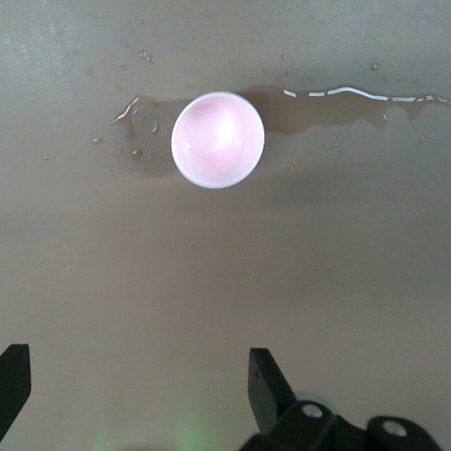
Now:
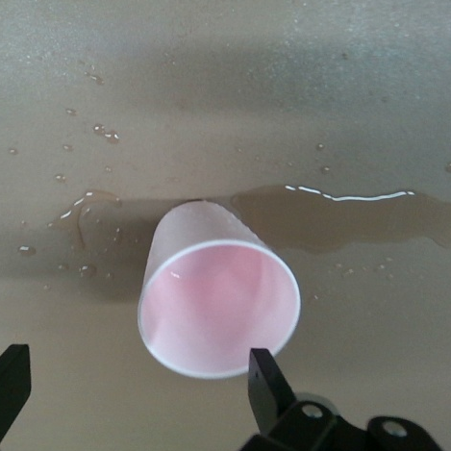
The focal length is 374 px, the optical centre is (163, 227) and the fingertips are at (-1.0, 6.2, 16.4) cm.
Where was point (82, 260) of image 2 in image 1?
[133, 146]
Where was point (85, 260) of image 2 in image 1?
[135, 146]
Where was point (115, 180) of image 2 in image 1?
[153, 88]
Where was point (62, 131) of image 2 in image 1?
[119, 57]
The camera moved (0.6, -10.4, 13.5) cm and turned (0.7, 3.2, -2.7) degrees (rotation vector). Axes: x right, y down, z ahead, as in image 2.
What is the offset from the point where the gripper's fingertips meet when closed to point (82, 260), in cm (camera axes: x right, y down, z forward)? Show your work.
Same point in image 1: (133, 146)
Lens distortion: small
With the camera's turn undone = (133, 146) rotated by (-0.7, -3.2, 2.7) degrees = (116, 148)
Shift in y = 148 - 260 = -112 px
Pixels from centre = 148 - 227 = -79 px
Depth = (focal length · move down - pixels from centre · move ahead) / shift = (374 · (-10.4) - (-79) · 13.5) / (-112) = (-3889.6 - (-1066.5)) / (-112) = -2823.1 / (-112) = 25.2 cm
Right of the camera = (x - centre x) · depth / focal length = (82 - 163) · 25.2 / 374 = -5.5 cm
Down from the camera = (y - centre y) · depth / focal length = (260 - 227) · 25.2 / 374 = 2.2 cm
Offset = (right, down, depth) - fingertips = (-5.5, 2.2, 25.2) - (-1.0, 6.2, 16.4) = (-4.5, -4.0, 8.8) cm
Between the fingers? no
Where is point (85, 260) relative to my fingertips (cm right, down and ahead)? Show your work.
Same point in image 1: (135, 146)
Lens distortion: small
With the camera's turn undone = (135, 146) rotated by (-0.7, -3.2, 2.7) degrees = (118, 149)
Shift in y = 149 - 260 = -111 px
Pixels from centre = 149 - 227 = -78 px
Depth = (focal length · move down - pixels from centre · move ahead) / shift = (374 · (-10.4) - (-78) · 13.5) / (-111) = (-3889.6 - (-1053)) / (-111) = -2836.6 / (-111) = 25.6 cm
Right of the camera = (x - centre x) · depth / focal length = (85 - 163) · 25.6 / 374 = -5.3 cm
Down from the camera = (y - centre y) · depth / focal length = (260 - 227) · 25.6 / 374 = 2.3 cm
Offset = (right, down, depth) - fingertips = (-5.3, 2.3, 25.6) - (-1.0, 6.2, 16.4) = (-4.3, -3.9, 9.2) cm
Between the fingers? no
